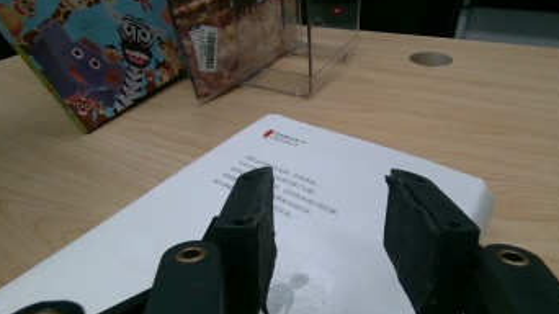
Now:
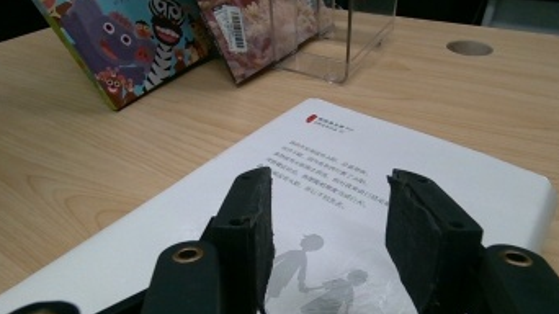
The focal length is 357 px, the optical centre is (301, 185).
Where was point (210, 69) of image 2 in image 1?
[181, 88]
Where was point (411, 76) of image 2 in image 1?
[373, 87]
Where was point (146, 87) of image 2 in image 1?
[117, 108]
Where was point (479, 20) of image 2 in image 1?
[453, 30]
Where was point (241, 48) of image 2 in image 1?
[210, 68]
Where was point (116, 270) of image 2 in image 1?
[74, 286]
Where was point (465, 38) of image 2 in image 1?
[427, 49]
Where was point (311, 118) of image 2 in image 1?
[268, 133]
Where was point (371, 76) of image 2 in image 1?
[336, 89]
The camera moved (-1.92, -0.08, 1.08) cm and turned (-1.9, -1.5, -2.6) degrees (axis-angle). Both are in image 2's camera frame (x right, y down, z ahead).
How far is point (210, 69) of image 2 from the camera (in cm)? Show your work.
Match in image 1: (181, 88)
Lens distortion: small
Corrected for the turn = (181, 88) rotated by (1.9, 1.5, 2.6) degrees = (195, 71)
Disparity in x = 195 − 210 = -15 px
Pixels from centre = 195 − 301 = -106 px
Depth = (focal length × move right − pixels from centre × move ahead) / disparity = (357 × (-1.92) − (-106) × 1.08) / (-15) = (-685.44 − (-114.48)) / (-15) = -570.96 / (-15) = 38.1 cm
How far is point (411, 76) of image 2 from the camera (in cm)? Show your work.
Match in image 1: (373, 87)
Lens distortion: small
Corrected for the turn = (373, 87) rotated by (1.9, 1.5, 2.6) degrees = (388, 77)
Disparity in x = 388 − 411 = -23 px
Pixels from centre = 388 − 301 = 87 px
Depth = (focal length × move right − pixels from centre × move ahead) / disparity = (357 × (-1.92) − 87 × 1.08) / (-23) = (-685.44 − 93.96) / (-23) = -779.4 / (-23) = 33.9 cm
